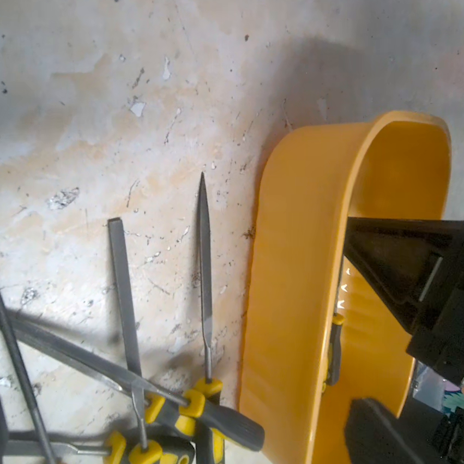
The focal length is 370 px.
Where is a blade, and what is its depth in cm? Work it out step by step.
Pixel: (204, 206)
Endpoints: (202, 174), (208, 381)
Span in the image = √((208 − 202)² + (381 − 174)²) = 207 px
Real span ≈ 11.6 cm
Depth = focal length × real span / span in the image = 370 × 11.6 / 207 = 20.7 cm
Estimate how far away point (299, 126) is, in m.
0.261
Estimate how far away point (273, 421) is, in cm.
23.4
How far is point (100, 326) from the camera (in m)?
0.186
